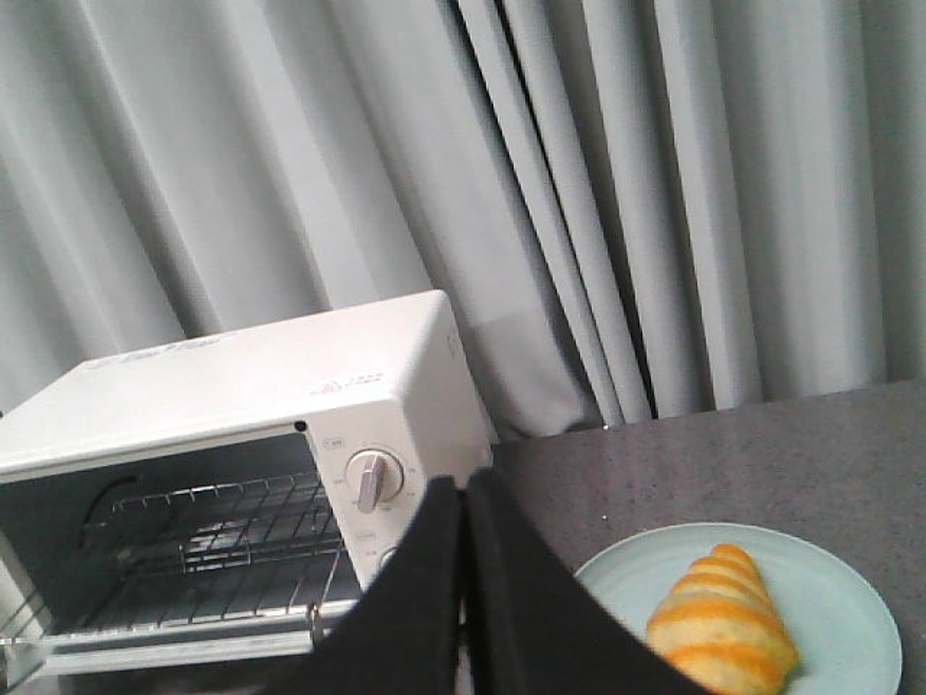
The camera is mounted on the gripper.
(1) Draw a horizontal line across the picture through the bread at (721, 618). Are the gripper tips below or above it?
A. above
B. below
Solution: A
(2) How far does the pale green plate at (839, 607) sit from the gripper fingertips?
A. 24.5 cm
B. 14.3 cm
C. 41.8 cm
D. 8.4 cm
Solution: C
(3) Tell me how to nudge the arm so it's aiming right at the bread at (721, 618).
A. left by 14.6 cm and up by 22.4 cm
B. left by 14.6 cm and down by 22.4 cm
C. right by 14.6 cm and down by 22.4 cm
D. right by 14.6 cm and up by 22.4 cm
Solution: C
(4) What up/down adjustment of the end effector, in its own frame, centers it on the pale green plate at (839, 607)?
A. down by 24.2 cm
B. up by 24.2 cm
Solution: A
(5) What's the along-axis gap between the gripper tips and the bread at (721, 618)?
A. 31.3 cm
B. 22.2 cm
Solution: B
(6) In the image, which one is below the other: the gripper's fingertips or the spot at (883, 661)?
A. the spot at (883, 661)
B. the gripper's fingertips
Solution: A
